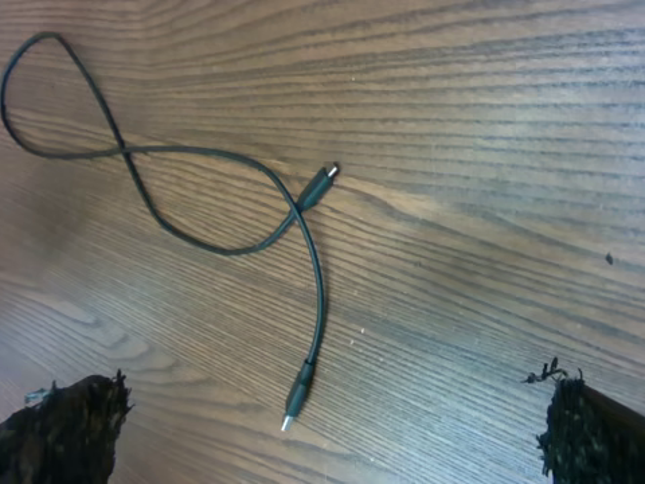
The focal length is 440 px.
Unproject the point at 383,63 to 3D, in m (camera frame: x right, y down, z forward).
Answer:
(0.033, -0.096, 0.233)

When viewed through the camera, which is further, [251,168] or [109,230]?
[109,230]

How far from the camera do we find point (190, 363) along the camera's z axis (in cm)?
33.3

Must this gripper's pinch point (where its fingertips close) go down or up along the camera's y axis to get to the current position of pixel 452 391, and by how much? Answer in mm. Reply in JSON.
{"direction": "down", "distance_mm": 47}

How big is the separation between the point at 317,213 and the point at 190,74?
0.137 m

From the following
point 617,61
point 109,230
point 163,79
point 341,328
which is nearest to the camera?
point 617,61

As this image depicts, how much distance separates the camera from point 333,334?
0.876 feet

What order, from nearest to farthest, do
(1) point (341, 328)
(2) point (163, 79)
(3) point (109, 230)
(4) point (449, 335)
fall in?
1. (4) point (449, 335)
2. (1) point (341, 328)
3. (2) point (163, 79)
4. (3) point (109, 230)

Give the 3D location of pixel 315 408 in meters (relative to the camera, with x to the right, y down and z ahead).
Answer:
(-0.004, 0.106, 0.280)

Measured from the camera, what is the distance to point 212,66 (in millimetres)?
291

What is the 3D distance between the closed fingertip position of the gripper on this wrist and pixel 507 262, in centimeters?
14.8

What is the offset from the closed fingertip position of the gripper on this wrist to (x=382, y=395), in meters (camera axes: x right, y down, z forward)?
(0.032, 0.056, 0.160)

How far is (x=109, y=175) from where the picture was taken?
14.02 inches

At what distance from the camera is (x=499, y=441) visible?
0.223 m

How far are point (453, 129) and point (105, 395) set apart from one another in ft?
0.625

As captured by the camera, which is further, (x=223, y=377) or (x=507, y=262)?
(x=223, y=377)

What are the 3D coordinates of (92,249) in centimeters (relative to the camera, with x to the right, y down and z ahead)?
(-19.6, 0.6, 37.8)

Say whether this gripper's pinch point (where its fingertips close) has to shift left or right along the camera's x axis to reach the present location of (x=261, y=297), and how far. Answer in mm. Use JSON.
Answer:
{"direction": "left", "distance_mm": 44}

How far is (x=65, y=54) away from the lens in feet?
1.211

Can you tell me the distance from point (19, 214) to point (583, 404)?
49.2 centimetres

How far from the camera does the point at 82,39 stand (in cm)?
35.5

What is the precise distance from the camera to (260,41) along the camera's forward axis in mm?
271

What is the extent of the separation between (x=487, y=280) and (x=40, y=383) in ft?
1.466

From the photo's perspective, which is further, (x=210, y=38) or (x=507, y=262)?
(x=210, y=38)

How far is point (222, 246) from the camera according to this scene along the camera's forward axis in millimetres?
304

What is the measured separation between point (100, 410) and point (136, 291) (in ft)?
0.944

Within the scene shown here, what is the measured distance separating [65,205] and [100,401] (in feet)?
1.177
